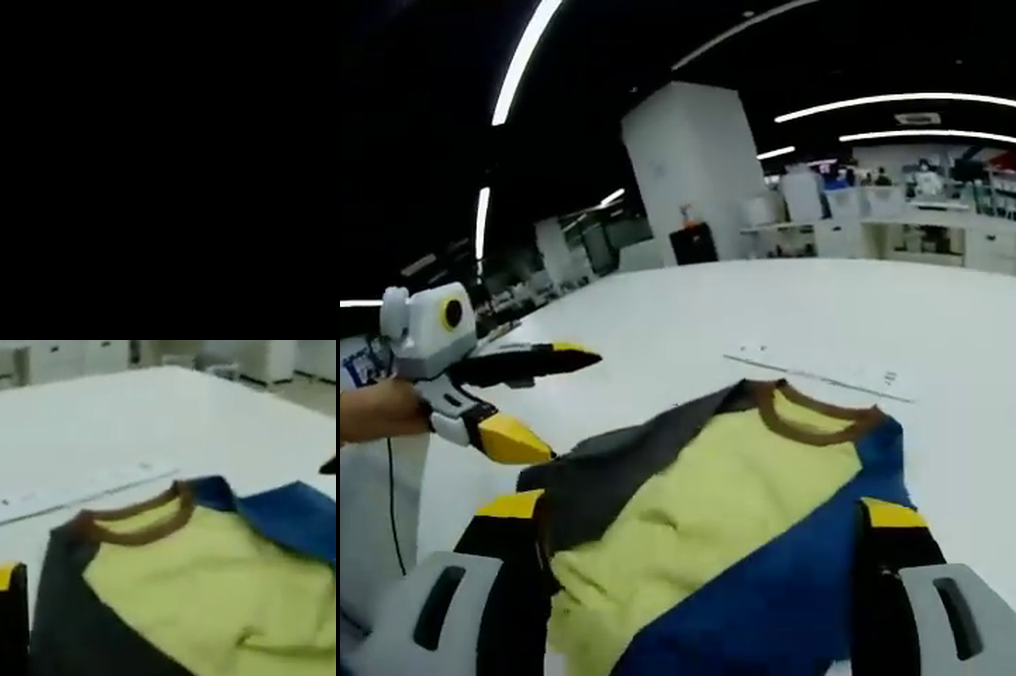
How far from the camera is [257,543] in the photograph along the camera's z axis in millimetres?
300

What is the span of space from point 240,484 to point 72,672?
11.81 inches

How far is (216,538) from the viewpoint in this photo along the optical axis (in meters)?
0.307

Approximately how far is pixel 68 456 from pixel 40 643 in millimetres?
305

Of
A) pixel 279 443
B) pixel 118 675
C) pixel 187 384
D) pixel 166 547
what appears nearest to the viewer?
pixel 118 675

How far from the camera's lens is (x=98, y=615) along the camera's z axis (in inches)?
9.01

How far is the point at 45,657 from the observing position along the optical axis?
19.2cm

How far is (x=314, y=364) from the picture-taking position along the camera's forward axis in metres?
4.136

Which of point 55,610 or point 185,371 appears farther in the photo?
point 185,371

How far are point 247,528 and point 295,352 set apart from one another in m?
4.549

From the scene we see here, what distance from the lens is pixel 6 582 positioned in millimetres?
86

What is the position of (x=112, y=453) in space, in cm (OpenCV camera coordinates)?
(-8.4, -8.0, 45.8)

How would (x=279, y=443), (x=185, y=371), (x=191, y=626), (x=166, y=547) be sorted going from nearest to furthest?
(x=191, y=626)
(x=166, y=547)
(x=279, y=443)
(x=185, y=371)

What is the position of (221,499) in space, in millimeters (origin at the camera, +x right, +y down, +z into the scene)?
(60, -9, 355)

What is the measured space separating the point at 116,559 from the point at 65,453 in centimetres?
23.7

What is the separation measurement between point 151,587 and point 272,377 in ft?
13.934

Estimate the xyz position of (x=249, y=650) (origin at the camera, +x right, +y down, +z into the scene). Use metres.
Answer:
(0.057, 0.108, 0.208)

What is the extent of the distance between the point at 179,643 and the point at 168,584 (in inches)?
2.31

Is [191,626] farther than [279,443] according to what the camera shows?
No

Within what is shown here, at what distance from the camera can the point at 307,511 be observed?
0.289 metres

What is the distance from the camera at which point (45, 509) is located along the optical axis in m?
0.340

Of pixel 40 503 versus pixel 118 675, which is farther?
pixel 40 503

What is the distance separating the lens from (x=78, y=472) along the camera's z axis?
16.15 inches
